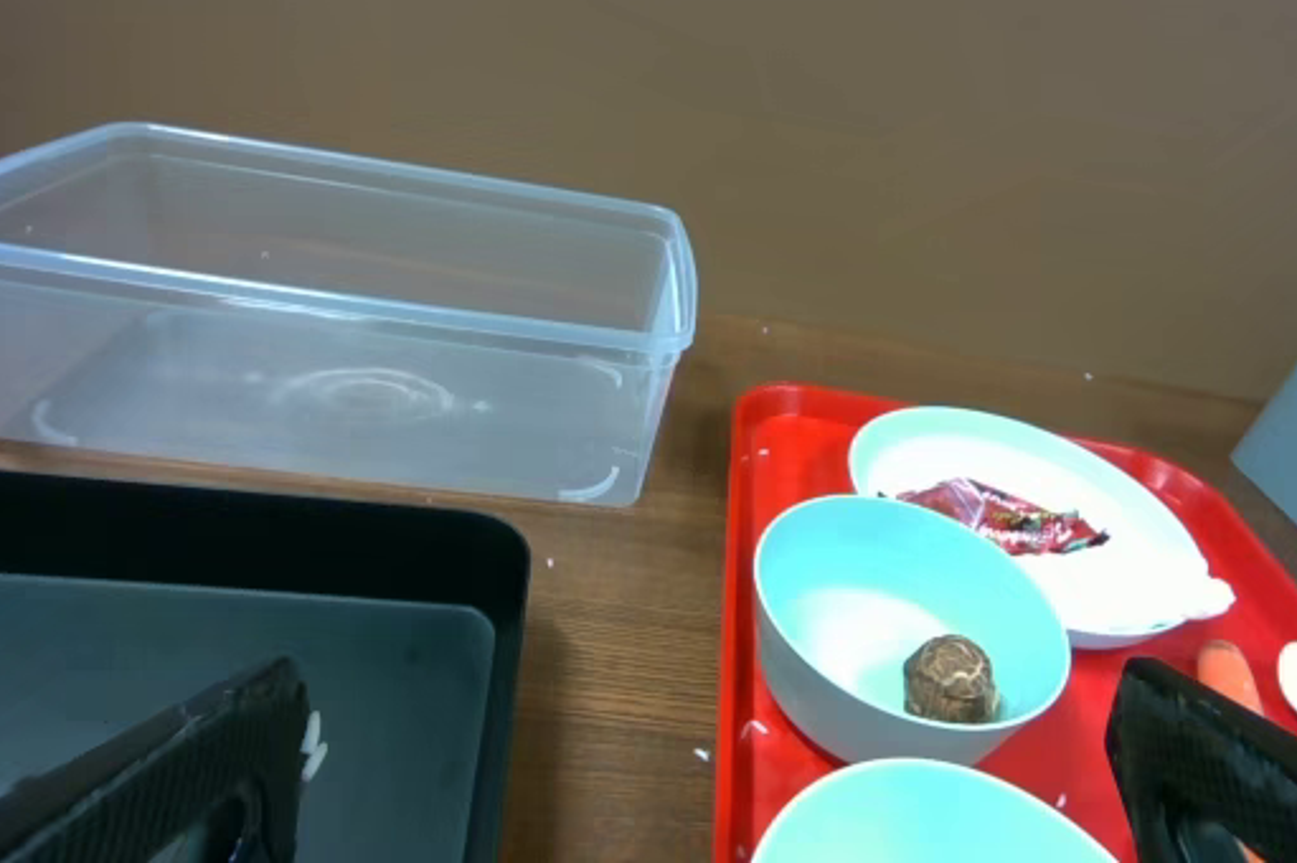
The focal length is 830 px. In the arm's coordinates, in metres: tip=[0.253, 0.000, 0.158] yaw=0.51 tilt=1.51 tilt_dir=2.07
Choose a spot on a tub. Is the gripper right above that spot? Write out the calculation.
Tub: at (310, 331)
Going straight down, the gripper lands: below the image
Offset right in the image ≈ -0.146 m
Offset up in the image ≈ 0.231 m
Image right, in the arm's axes = (cos(yaw), sin(yaw)) = (cos(0.51), sin(0.51)) = (0.873, 0.488)
Image up, in the arm's axes = (-sin(yaw), cos(yaw)) = (-0.488, 0.873)
Move = offset right × image right + offset up × image up = -0.146 × (0.873, 0.488) + 0.231 × (-0.488, 0.873) = (-0.240, 0.130) m
New position = tip + move = (0.253, 0.000) + (-0.240, 0.130) = (0.013, 0.130) m
Distance to move = √((-0.240)² + 0.130²) = 0.273 m
Lined up (within 0.02 m)? 0.273 ≥ 0.02, so no
